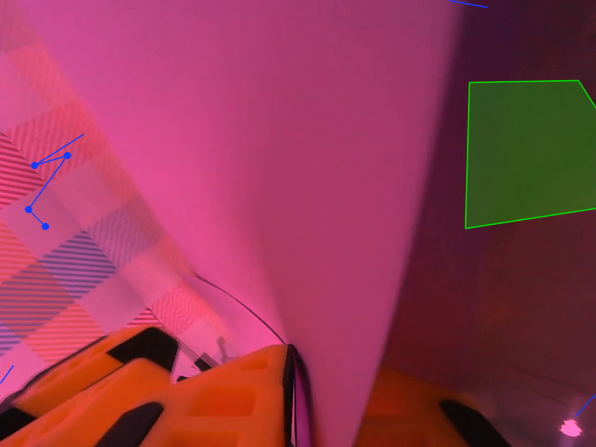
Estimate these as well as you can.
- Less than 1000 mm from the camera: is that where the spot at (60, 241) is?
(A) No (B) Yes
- B
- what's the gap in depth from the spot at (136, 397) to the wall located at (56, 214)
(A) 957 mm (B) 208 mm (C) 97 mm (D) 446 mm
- D
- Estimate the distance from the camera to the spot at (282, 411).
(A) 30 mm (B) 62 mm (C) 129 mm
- B
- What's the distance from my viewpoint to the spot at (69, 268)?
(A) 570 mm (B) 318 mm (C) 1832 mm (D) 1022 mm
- A
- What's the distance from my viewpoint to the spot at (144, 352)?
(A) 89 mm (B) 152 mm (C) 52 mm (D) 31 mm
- B
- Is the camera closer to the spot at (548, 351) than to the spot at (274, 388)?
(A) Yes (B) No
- A
